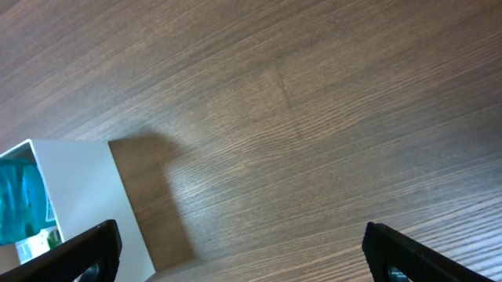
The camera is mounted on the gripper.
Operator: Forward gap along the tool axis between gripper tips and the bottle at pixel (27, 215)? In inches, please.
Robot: 4.2
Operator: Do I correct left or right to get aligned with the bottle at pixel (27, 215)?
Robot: left
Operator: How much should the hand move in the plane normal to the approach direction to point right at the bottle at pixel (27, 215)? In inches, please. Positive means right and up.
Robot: (-8.0, -3.4)
